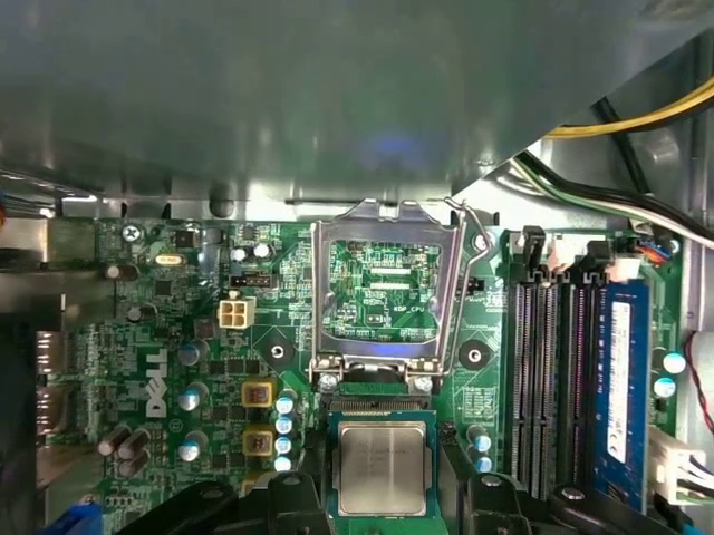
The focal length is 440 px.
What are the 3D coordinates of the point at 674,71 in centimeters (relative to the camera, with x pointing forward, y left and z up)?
(17.8, -13.0, 8.2)

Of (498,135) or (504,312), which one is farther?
(504,312)

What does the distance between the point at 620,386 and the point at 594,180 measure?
83mm

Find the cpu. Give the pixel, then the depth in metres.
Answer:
(382,469), 0.147 metres

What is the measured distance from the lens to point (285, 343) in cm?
16.8

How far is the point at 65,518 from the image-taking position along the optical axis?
0.161 metres

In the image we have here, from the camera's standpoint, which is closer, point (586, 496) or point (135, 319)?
point (586, 496)

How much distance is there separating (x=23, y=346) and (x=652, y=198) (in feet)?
0.688

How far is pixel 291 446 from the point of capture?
164mm

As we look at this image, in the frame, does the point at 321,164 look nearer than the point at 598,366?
Yes

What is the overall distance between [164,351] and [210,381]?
21mm

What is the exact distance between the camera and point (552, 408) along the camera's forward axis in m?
0.167

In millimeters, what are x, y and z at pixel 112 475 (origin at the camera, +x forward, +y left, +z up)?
(168, 95, -78)

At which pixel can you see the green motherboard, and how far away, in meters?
(202, 369), 0.168 meters

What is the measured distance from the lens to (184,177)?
130 millimetres

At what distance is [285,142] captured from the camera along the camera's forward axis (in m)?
0.090

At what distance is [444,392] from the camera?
0.169 m

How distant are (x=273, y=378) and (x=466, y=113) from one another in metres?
0.127

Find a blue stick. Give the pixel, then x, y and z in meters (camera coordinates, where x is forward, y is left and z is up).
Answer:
[621, 380], at (0.147, -0.089, -0.036)

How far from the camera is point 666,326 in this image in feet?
0.558
